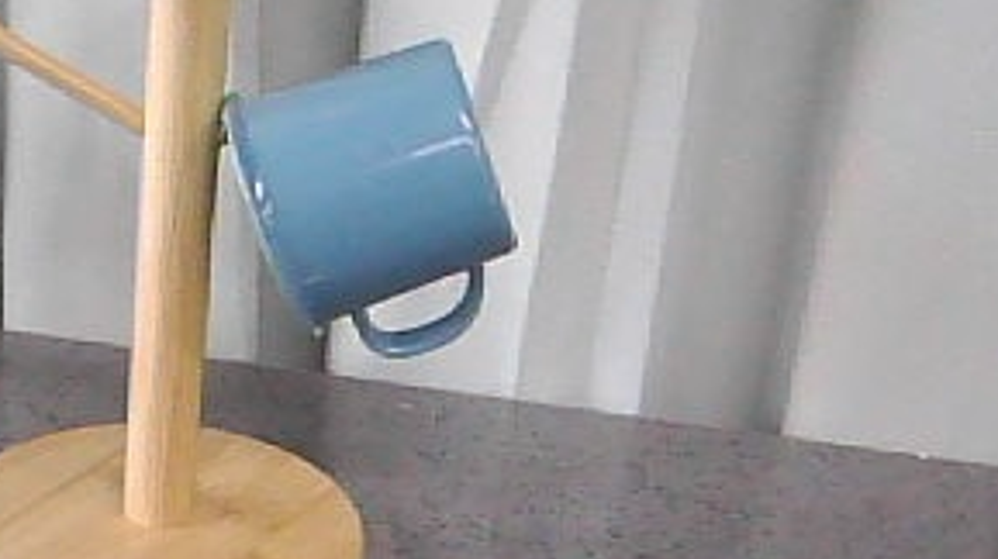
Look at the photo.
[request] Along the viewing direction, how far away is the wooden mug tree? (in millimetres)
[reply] 525 mm
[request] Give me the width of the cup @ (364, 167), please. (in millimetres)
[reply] 66 mm
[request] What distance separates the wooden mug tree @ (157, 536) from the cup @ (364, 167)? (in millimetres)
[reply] 139 mm
